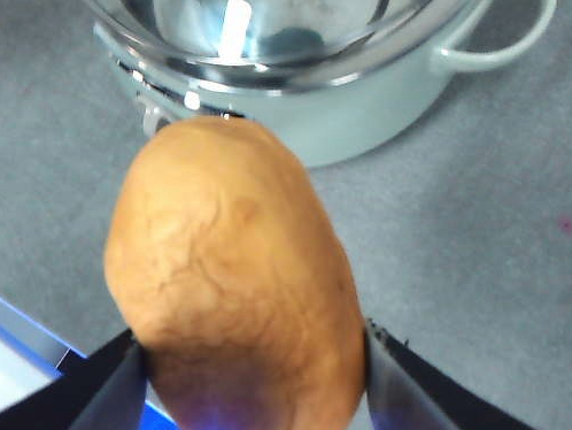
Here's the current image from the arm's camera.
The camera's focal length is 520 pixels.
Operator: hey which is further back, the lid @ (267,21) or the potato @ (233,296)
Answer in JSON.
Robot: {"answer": "lid"}
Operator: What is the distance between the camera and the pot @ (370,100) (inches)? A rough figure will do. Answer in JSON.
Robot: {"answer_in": 11}
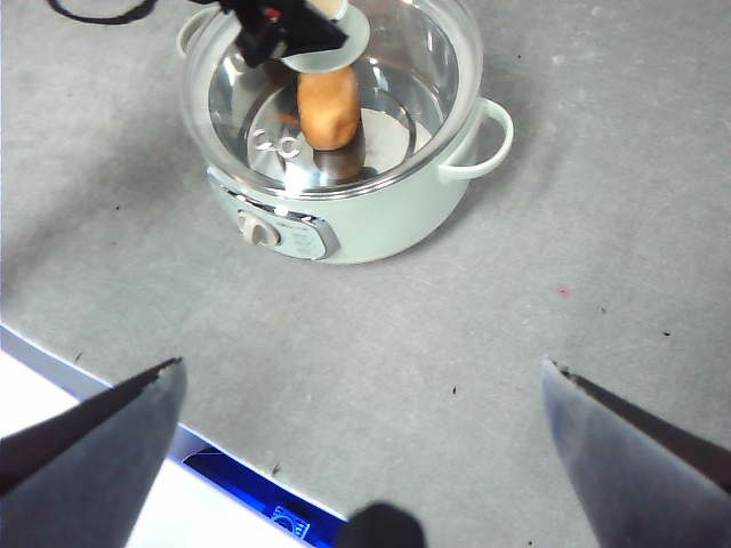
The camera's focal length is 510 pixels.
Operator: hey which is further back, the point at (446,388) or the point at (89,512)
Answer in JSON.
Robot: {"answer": "point at (446,388)"}
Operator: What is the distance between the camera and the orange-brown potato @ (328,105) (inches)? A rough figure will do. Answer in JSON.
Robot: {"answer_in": 17}
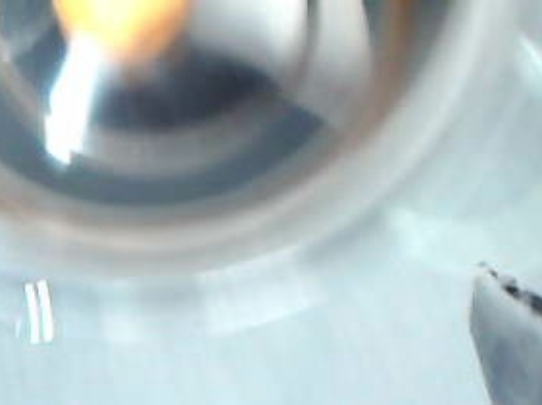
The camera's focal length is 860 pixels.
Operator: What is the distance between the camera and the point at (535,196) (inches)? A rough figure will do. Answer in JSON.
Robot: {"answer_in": 16}
